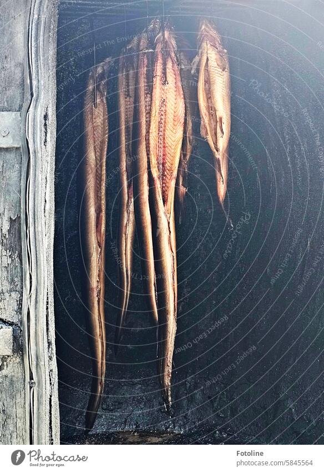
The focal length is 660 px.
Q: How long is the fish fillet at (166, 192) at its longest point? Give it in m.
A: 0.78 metres
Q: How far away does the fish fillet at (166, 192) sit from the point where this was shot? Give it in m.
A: 1.37 metres
